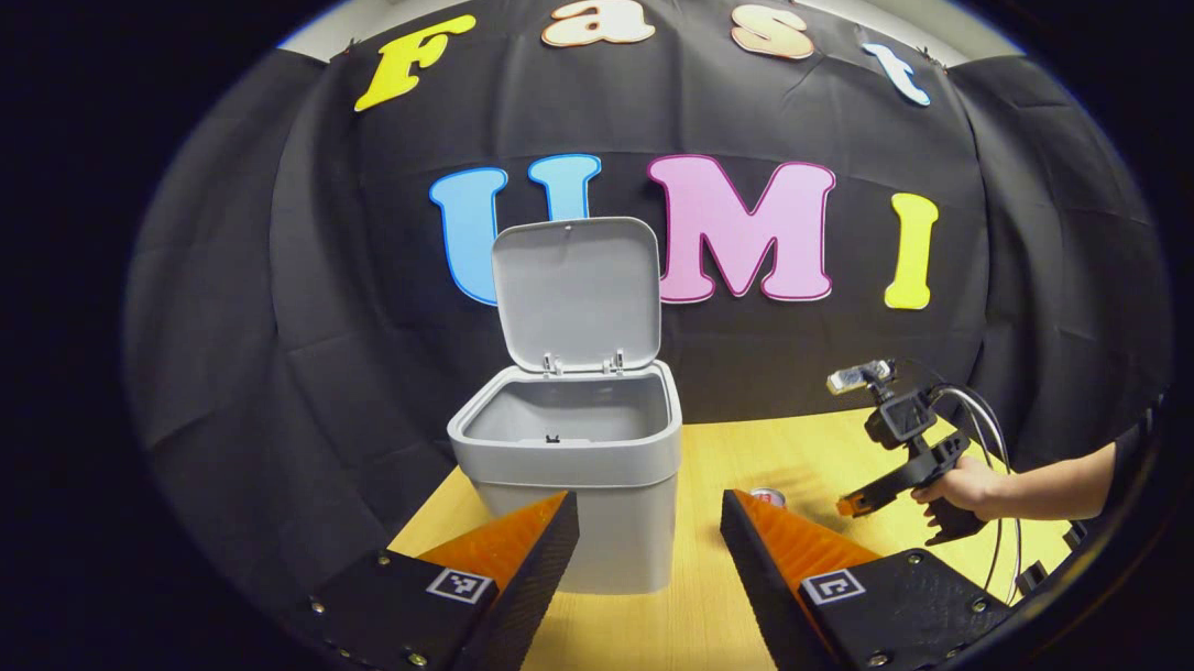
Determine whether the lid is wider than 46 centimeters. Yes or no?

No.

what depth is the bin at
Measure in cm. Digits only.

25.0

